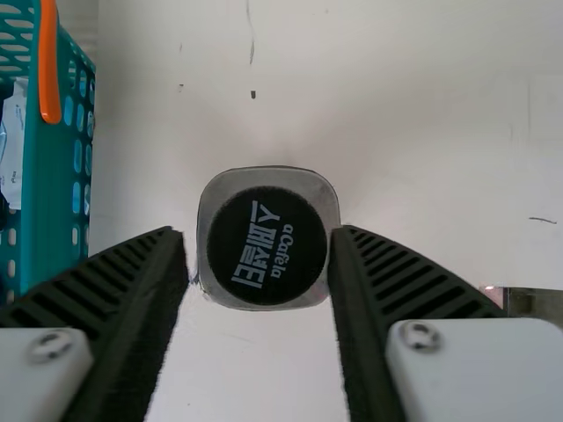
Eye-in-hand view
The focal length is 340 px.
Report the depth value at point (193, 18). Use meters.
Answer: 0.280
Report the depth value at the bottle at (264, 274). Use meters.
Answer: 0.105
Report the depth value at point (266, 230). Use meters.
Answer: 0.106
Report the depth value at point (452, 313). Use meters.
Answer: 0.078
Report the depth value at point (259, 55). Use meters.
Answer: 0.280
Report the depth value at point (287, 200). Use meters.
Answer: 0.107
